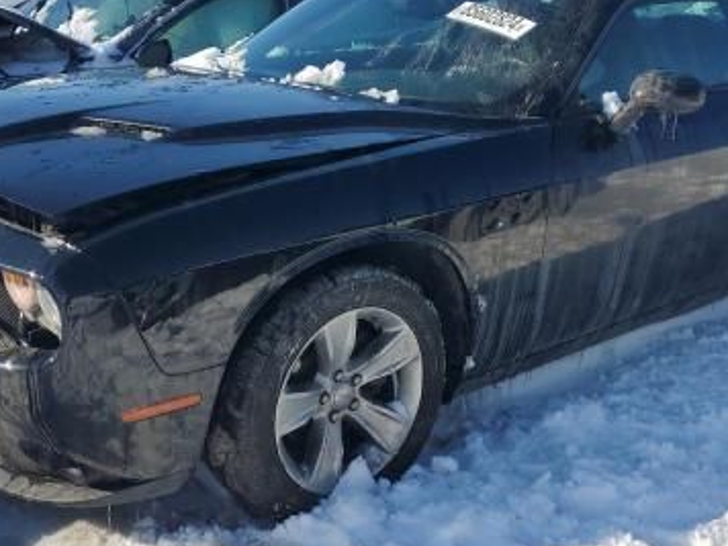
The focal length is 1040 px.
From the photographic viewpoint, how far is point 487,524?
278 cm

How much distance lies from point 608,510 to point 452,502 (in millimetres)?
436

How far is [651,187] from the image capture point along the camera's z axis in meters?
3.47

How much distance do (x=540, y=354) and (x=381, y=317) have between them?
760 millimetres

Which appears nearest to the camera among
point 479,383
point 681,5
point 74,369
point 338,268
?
point 74,369

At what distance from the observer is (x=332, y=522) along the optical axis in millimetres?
2716

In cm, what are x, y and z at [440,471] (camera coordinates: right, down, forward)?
(22, 58, 306)

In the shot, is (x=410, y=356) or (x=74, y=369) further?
(x=410, y=356)

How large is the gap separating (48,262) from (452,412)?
1677mm

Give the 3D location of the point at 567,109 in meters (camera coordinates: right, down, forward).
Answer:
(0.64, -0.51, 3.27)

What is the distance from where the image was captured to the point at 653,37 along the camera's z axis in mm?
3709

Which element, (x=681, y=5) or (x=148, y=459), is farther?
(x=681, y=5)

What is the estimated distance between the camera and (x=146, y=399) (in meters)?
2.39

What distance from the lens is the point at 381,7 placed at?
390 centimetres

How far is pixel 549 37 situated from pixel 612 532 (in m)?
1.60

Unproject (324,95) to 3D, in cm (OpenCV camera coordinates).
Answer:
(-13, -57, 336)

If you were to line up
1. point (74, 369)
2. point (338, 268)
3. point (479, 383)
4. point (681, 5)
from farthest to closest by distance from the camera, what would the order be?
point (681, 5) > point (479, 383) > point (338, 268) > point (74, 369)

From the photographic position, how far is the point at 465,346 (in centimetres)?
310

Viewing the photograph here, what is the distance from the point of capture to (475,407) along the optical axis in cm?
354

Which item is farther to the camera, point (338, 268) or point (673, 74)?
point (673, 74)

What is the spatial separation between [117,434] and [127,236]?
458 millimetres

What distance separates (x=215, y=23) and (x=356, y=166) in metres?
3.81

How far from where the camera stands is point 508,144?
3088 mm
